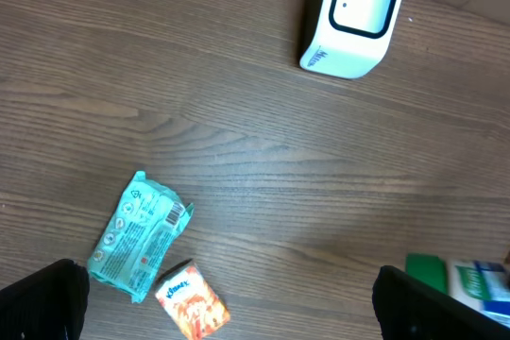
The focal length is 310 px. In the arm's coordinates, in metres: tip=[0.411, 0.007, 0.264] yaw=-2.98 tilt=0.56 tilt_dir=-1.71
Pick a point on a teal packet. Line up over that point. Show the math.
Teal packet: pixel (152, 216)
Spot straight below the gripper: (185, 217)
Error right in the image ≈ -0.035 m
Error up in the image ≈ 0.001 m
Image right, in the arm's axes = (cos(yaw), sin(yaw)) = (cos(-2.98), sin(-2.98)) = (-0.987, -0.161)
Image up, in the arm's axes = (-sin(yaw), cos(yaw)) = (0.161, -0.987)
Move = error right × image right + error up × image up = -0.035 × (-0.987, -0.161) + 0.001 × (0.161, -0.987) = (0.035, 0.005) m
New position = tip + move = (0.411, 0.007) + (0.035, 0.005) = (0.446, 0.012) m
Distance to move = √(0.035² + 0.005²) = 0.035 m
Lined up already (within 0.02 m)? 0.035 ≥ 0.02, so no
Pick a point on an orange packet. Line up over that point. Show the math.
Orange packet: pixel (190, 301)
Spot straight below the gripper: (185, 217)
Error right in the image ≈ 0.008 m
Error up in the image ≈ -0.089 m
Image right, in the arm's axes = (cos(yaw), sin(yaw)) = (cos(-2.98), sin(-2.98)) = (-0.987, -0.161)
Image up, in the arm's axes = (-sin(yaw), cos(yaw)) = (0.161, -0.987)
Move = error right × image right + error up × image up = 0.008 × (-0.987, -0.161) + (-0.089) × (0.161, -0.987) = (-0.022, 0.087) m
New position = tip + move = (0.411, 0.007) + (-0.022, 0.087) = (0.389, 0.094) m
Distance to move = √((-0.022)² + 0.087²) = 0.090 m
Lined up already (within 0.02 m)? 0.090 ≥ 0.02, so no
